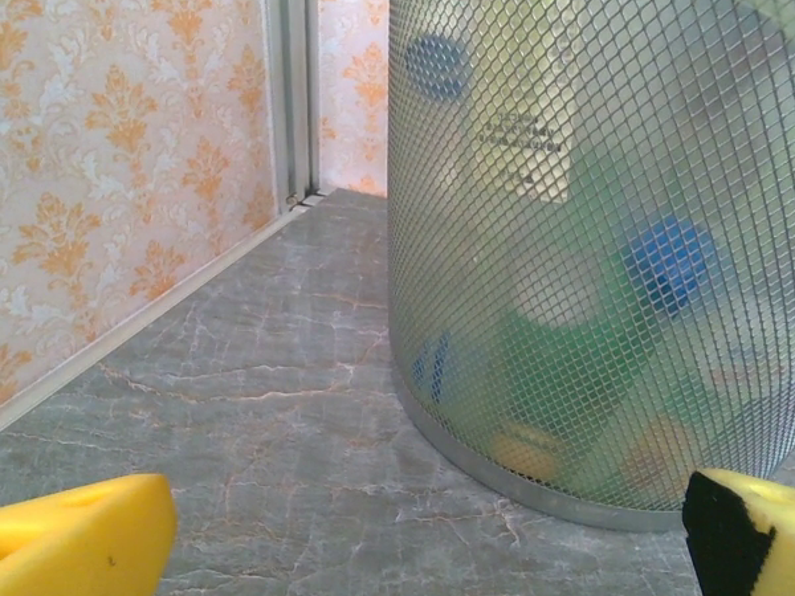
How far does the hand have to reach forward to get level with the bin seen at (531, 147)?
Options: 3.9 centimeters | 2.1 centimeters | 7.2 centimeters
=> 7.2 centimeters
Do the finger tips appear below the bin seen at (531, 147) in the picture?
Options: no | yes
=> yes
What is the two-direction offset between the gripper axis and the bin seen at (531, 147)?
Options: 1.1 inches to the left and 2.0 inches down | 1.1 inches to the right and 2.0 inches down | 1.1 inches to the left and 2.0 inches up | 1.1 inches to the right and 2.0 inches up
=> 1.1 inches to the right and 2.0 inches up
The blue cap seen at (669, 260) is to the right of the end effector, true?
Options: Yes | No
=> Yes
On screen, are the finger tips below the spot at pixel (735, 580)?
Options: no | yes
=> no
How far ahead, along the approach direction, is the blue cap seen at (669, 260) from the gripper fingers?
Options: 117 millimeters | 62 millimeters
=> 62 millimeters
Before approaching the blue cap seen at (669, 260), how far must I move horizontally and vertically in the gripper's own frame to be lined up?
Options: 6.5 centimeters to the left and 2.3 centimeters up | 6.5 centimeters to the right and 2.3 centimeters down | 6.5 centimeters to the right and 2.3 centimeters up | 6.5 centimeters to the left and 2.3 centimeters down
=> 6.5 centimeters to the right and 2.3 centimeters up
